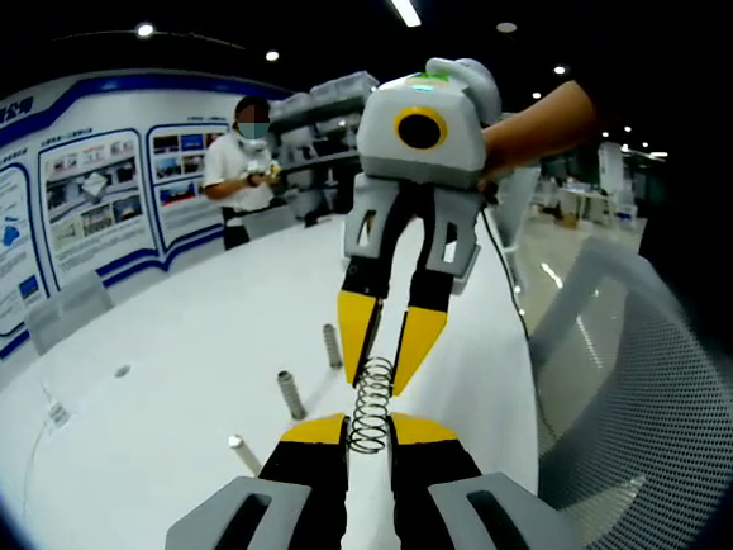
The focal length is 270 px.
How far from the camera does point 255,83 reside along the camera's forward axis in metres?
2.402

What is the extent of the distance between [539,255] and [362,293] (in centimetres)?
339.5

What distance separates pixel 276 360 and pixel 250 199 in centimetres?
132.3

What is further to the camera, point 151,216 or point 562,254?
point 562,254

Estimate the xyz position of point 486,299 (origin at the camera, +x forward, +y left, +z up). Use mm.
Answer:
(432, -209, -41)

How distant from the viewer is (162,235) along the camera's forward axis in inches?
68.36

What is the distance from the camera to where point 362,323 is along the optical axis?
0.133m

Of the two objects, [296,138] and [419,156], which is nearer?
[419,156]

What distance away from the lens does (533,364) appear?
0.958 ft

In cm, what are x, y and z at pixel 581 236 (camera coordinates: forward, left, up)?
(316.7, -334.9, 65.2)

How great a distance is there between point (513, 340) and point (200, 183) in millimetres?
2603

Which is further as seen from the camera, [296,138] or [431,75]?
[296,138]

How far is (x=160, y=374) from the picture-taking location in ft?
1.019

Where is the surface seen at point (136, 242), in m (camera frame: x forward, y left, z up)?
(1.511, 1.788, 0.282)

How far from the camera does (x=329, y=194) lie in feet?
8.202

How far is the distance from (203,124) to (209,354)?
2572 millimetres

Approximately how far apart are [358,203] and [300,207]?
2451mm

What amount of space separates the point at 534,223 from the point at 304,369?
4.938 m

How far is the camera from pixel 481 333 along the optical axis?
34.3 cm

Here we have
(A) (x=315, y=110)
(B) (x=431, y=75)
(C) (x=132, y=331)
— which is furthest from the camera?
(A) (x=315, y=110)

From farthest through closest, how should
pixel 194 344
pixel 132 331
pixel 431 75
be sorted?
pixel 132 331 > pixel 194 344 > pixel 431 75

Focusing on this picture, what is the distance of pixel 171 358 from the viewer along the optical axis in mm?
355

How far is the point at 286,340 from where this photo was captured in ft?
1.275
